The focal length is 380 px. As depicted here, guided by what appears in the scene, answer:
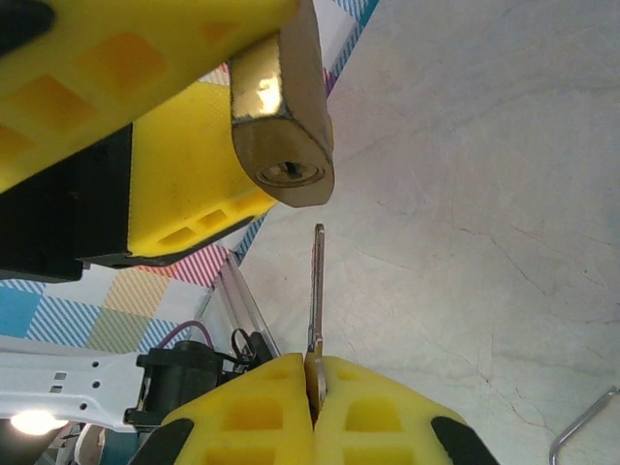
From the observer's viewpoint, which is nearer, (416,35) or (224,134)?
(224,134)

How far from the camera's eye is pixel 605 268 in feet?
0.71

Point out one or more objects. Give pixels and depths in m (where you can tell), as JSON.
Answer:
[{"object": "padlock", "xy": [282, 106], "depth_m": 0.058}, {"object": "key", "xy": [317, 280]}]

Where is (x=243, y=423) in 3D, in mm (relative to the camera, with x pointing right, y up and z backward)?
(-12, -37, -73)

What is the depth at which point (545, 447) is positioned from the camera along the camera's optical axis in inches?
8.30

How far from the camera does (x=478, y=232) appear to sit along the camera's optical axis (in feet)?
0.96

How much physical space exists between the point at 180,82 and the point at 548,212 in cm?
26.4

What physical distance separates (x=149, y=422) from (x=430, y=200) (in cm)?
31.1

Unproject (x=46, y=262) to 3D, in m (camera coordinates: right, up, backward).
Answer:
(-0.069, -0.007, -0.100)

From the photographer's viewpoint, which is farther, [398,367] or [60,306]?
[60,306]

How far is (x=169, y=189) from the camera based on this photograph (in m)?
0.10

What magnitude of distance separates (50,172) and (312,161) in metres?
0.08

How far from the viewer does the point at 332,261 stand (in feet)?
1.41

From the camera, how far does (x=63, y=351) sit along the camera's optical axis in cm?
62.1

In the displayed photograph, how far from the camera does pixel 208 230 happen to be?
0.12 meters

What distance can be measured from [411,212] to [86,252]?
0.974 feet

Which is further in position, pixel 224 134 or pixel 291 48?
pixel 224 134

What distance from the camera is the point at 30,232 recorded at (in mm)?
96
